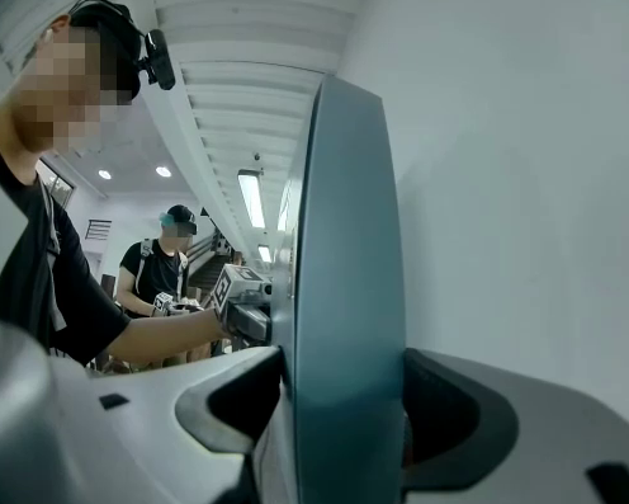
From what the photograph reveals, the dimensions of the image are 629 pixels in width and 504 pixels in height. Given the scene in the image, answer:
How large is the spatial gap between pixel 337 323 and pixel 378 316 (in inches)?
0.88

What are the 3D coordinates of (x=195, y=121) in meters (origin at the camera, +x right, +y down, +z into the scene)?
(-1.139, -1.210, 1.484)

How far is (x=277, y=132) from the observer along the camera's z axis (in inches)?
64.78

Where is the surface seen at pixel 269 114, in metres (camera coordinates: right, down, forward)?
(-0.415, -1.179, 1.462)

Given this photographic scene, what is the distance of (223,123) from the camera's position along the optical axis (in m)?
1.541

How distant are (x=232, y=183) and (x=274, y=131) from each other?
1073 mm

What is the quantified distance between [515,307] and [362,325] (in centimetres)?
9.3

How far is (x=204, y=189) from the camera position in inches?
86.37

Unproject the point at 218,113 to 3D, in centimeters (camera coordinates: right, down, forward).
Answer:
(-87.8, -121.6, 143.2)

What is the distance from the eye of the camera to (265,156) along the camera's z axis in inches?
76.93

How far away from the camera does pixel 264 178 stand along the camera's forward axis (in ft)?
7.539

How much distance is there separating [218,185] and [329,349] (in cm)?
289.0

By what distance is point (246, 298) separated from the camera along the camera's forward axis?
30.4cm

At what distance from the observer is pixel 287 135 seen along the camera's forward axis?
5.484 feet

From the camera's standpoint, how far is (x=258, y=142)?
5.807 feet

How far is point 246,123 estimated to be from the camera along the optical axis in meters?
1.551

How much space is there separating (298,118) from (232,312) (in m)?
1.743
